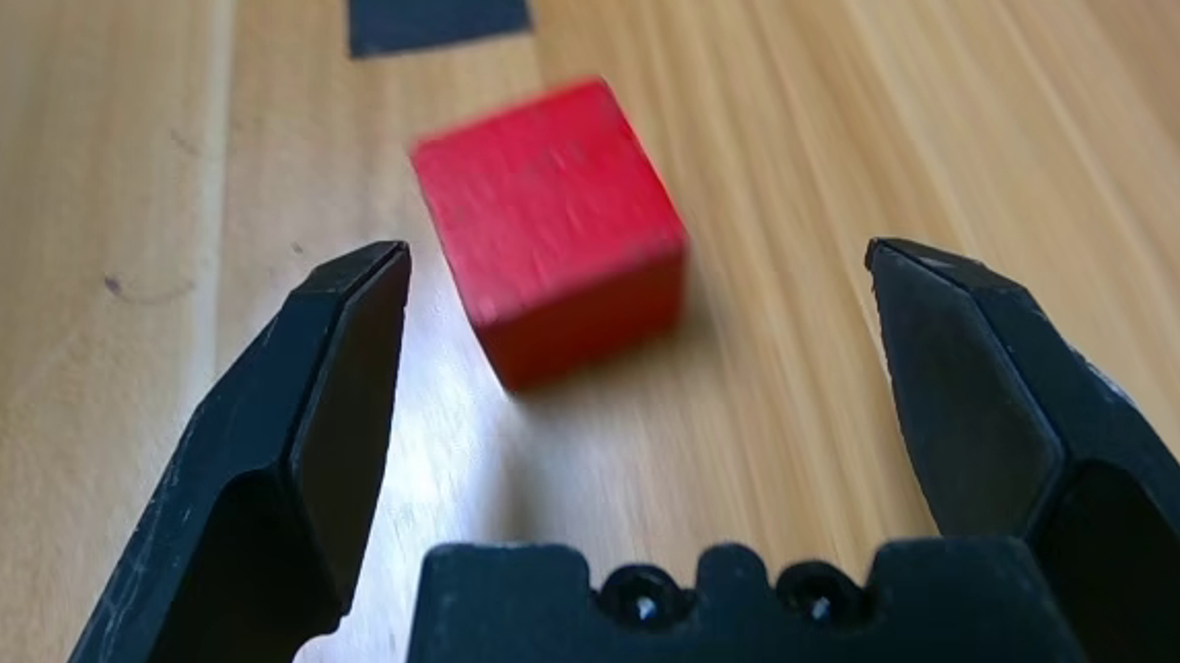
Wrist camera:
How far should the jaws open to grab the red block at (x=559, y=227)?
3.9 centimetres
